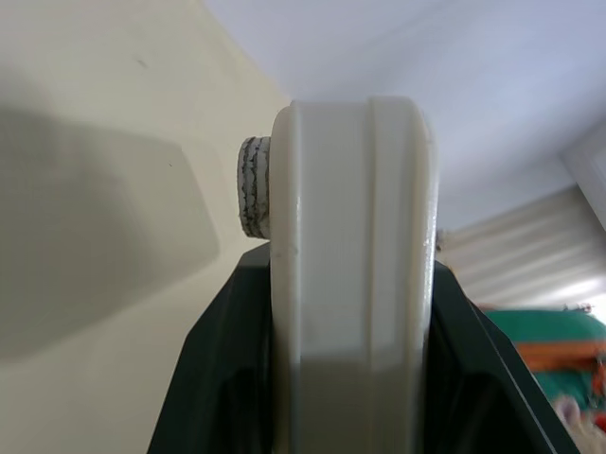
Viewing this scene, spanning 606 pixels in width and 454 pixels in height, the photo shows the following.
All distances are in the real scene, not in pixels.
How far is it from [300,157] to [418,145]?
0.066ft

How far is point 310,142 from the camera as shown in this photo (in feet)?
0.21

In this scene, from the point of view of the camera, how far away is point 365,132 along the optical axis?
0.208ft

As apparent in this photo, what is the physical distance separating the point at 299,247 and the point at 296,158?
0.050 ft

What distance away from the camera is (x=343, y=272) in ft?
0.20

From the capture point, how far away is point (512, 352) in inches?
2.37

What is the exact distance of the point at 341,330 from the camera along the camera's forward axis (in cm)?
6.1

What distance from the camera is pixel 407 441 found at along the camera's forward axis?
0.06 m

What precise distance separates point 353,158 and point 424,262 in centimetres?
2.1

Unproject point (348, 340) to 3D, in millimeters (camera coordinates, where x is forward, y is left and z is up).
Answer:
(61, -7, -18)

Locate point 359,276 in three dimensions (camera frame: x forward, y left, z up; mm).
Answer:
(61, -9, -8)

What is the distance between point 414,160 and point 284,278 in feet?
0.10

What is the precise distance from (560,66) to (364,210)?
3.391 ft

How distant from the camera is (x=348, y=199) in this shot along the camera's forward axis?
6.3 centimetres

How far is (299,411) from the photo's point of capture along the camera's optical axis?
0.201 feet

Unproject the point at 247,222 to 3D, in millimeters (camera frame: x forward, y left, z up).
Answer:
(74, 11, 1)

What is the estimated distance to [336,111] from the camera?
65mm
